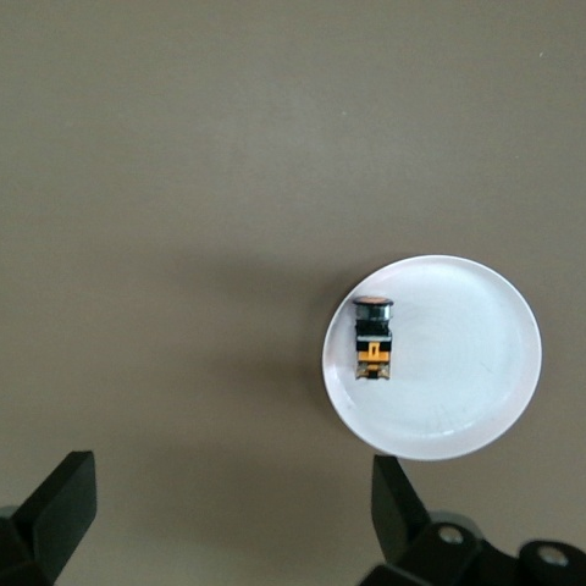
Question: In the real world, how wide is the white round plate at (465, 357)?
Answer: 18.5 cm.

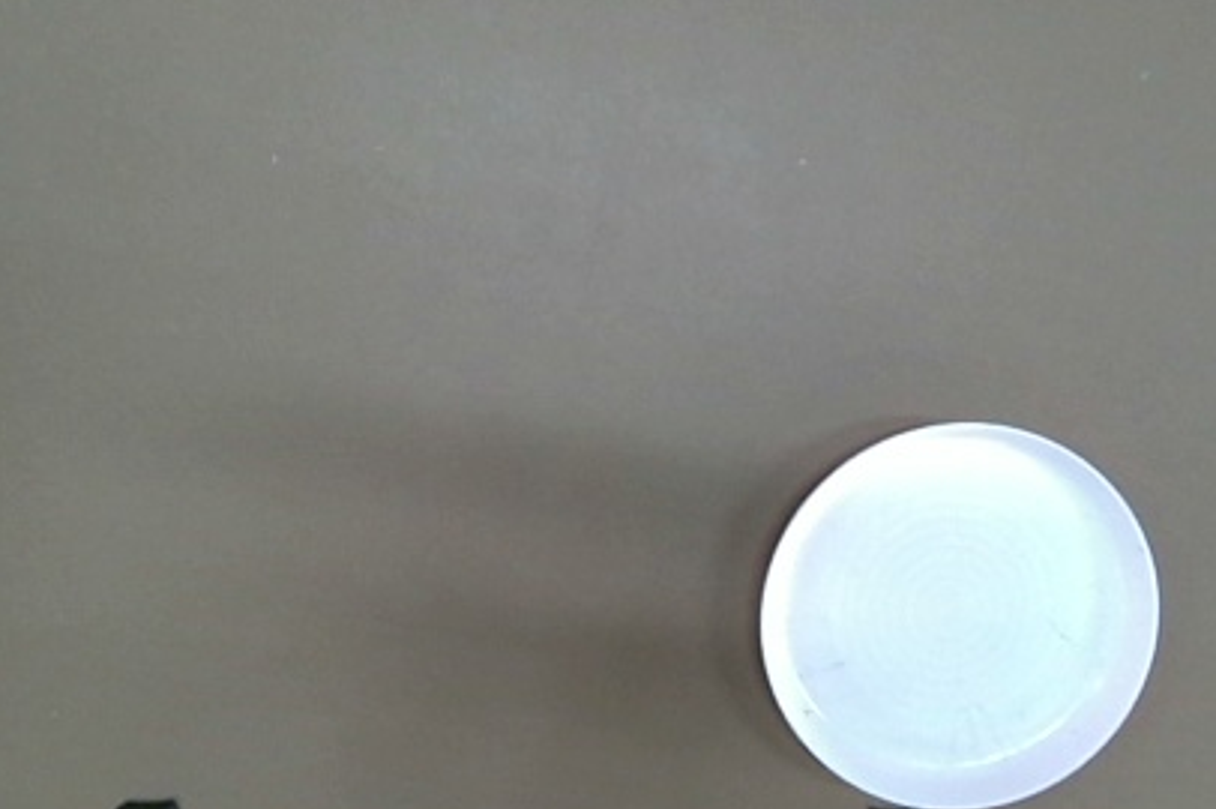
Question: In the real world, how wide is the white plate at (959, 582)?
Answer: 18.6 cm.

